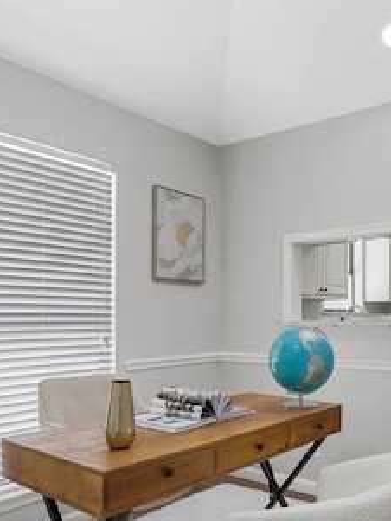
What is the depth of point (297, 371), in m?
2.301
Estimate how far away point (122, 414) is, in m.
1.694
